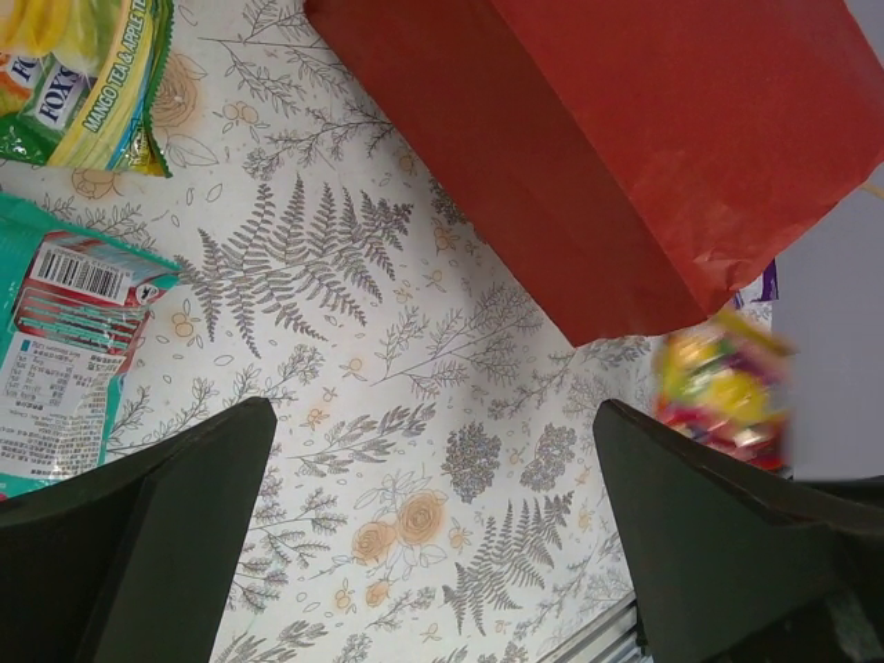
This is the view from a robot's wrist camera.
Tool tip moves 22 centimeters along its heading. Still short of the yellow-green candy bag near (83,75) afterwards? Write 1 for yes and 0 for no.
0
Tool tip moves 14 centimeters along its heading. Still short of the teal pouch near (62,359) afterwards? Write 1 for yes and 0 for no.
0
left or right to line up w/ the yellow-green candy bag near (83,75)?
left
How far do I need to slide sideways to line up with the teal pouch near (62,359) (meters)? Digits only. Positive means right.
-0.163
